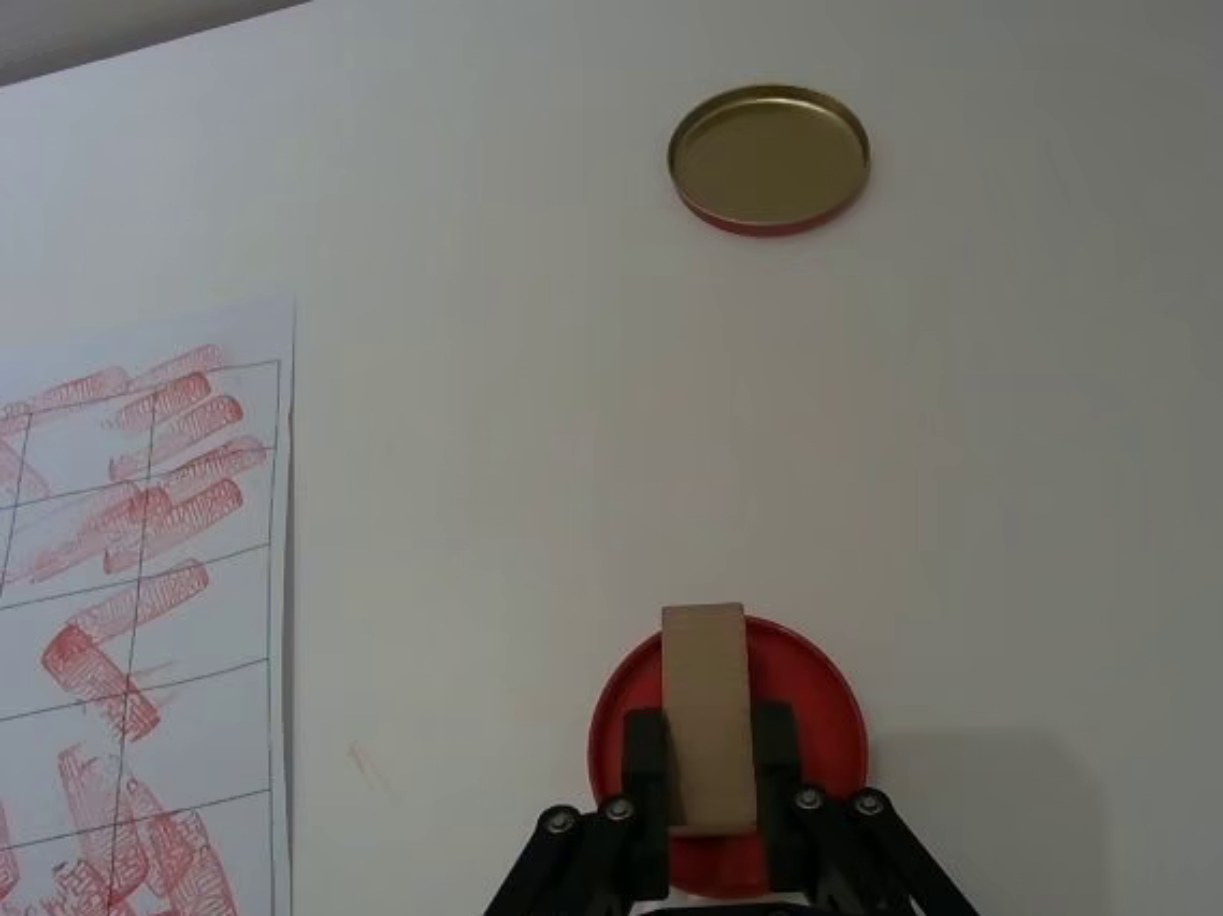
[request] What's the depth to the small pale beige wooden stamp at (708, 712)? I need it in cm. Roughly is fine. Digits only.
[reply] 16
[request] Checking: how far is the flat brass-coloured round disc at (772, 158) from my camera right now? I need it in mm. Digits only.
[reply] 282
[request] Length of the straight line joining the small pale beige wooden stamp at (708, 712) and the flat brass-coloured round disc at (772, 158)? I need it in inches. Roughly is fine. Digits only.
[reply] 8
